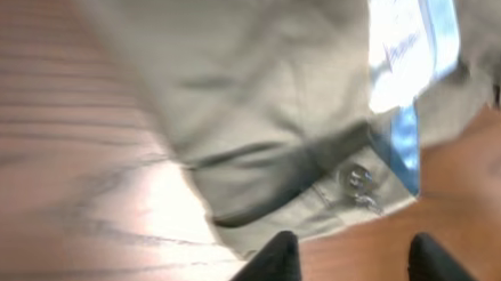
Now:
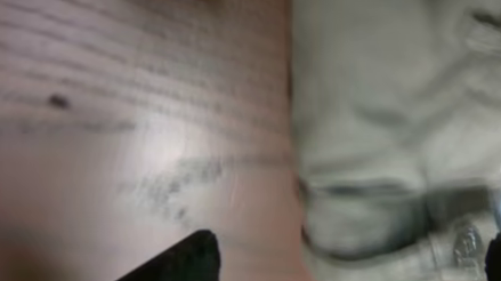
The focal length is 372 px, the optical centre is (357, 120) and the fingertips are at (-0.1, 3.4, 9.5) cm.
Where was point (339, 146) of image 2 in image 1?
[185, 120]
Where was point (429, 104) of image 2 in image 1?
[250, 58]
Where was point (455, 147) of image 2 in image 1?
[298, 93]
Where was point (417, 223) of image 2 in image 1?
[304, 175]
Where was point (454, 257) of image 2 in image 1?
[349, 198]
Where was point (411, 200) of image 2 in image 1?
[288, 153]
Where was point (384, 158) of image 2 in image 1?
[231, 123]
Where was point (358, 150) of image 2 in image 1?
[203, 118]
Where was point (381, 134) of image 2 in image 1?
[215, 98]
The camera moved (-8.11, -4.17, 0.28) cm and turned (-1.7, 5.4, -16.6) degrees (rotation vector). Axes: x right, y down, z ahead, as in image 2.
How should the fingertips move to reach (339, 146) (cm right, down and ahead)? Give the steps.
Same point in image 1: (185, 120)
Lens distortion: small
Without the rotation = (185, 120) rotated by (1.7, -5.4, 16.6) degrees = (150, 52)
Parallax in x = 150 - 339 = -189 px
Pixels from centre = 150 - 357 = -207 px
Depth = (focal length * move right - pixels from centre * move ahead) / parallax = (372 * (-8.11) - (-207) * 0.28) / (-189) = (-3016.92 - (-57.96)) / (-189) = -2958.96 / (-189) = 15.7 cm
Right of the camera = (x - centre x) * depth / focal length = (339 - 357) * 15.7 / 372 = -0.8 cm
Down from the camera = (y - centre y) * depth / focal length = (146 - 120) * 15.7 / 372 = 1.1 cm
From the fingertips = (right, down, depth) - fingertips = (-0.8, 1.1, 15.7) - (-0.1, 3.4, 9.5) = (-0.7, -2.3, 6.2) cm
Between the fingers? no
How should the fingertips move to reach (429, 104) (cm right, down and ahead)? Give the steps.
Same point in image 1: (250, 58)
Lens distortion: small
Without the rotation = (250, 58) rotated by (1.7, -5.4, 16.6) degrees = (235, 10)
Parallax in x = 235 - 429 = -194 px
Pixels from centre = 235 - 357 = -122 px
Depth = (focal length * move right - pixels from centre * move ahead) / parallax = (372 * (-8.11) - (-122) * 0.28) / (-194) = (-3016.92 - (-34.16)) / (-194) = -2982.76 / (-194) = 15.4 cm
Right of the camera = (x - centre x) * depth / focal length = (429 - 357) * 15.4 / 372 = 3.0 cm
Down from the camera = (y - centre y) * depth / focal length = (104 - 120) * 15.4 / 372 = -0.7 cm
From the fingertips = (right, down, depth) - fingertips = (3.0, -0.7, 15.4) - (-0.1, 3.4, 9.5) = (3.1, -4.1, 5.9) cm
Between the fingers? no
